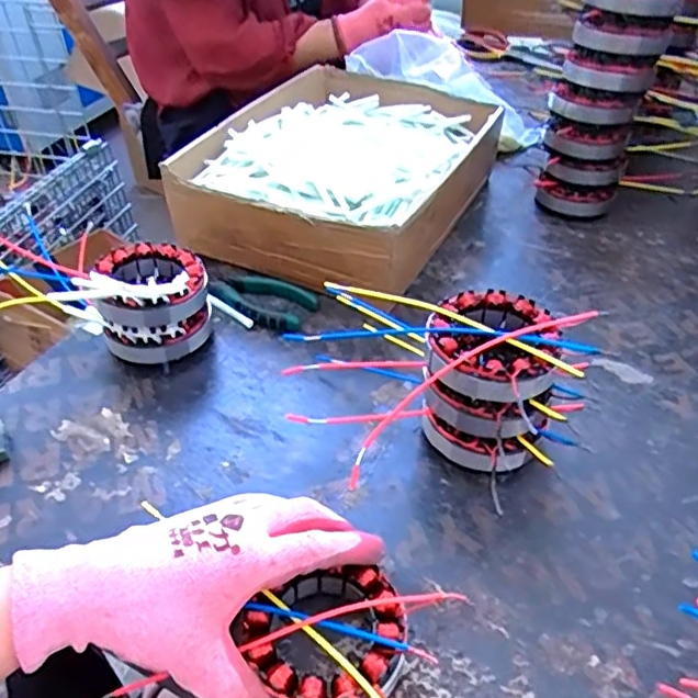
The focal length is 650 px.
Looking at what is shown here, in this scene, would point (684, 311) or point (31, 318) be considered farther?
point (31, 318)

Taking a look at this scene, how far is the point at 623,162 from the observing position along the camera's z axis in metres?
0.69

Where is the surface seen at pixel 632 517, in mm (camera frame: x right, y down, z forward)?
(187, 111, 426)

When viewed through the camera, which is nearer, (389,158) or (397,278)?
(397,278)

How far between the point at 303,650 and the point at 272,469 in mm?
128

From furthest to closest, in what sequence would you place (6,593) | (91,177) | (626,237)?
1. (91,177)
2. (626,237)
3. (6,593)

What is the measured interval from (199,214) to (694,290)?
47.4 cm

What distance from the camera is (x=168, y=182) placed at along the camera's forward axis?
1.910 ft

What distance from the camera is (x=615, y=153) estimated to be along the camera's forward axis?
67.3cm

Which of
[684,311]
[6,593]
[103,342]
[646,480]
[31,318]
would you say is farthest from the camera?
[31,318]

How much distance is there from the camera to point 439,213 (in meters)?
0.60

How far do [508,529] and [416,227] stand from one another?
264mm

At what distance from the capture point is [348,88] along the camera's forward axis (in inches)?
29.87

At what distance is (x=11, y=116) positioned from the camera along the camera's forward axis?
4.490 feet

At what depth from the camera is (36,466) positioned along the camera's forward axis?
44.8 centimetres

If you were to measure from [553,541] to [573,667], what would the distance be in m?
0.08

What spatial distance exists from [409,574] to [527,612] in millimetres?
71

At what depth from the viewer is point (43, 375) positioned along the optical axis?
0.51 m

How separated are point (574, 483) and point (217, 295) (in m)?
0.34

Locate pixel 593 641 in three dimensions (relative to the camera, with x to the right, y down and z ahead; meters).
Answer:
(0.137, 0.164, 0.363)

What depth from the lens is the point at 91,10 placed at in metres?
1.12

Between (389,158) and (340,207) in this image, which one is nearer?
(340,207)

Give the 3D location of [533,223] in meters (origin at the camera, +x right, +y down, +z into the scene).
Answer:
(0.201, -0.137, 0.703)
